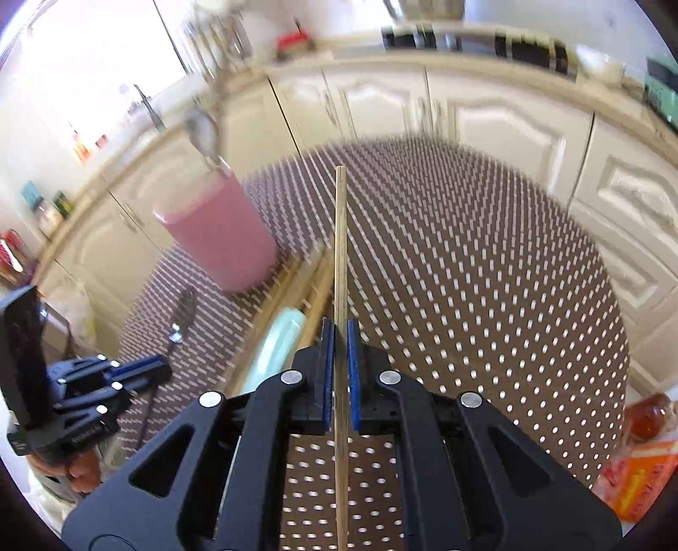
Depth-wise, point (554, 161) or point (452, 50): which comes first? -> point (554, 161)
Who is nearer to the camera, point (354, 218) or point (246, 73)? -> point (354, 218)
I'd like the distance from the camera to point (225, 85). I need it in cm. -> 118.9
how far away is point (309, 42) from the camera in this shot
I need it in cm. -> 115.5
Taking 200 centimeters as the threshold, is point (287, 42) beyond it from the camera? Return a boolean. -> False
